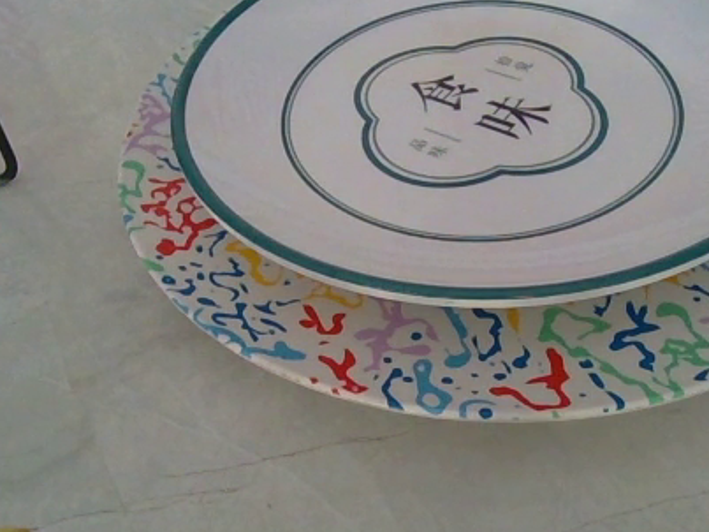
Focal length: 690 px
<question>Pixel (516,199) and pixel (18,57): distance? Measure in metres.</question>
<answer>approx. 0.266 meters</answer>
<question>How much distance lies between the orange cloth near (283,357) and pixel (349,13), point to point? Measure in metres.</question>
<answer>no orange cloth in this image</answer>
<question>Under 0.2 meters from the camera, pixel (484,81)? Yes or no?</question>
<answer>no</answer>
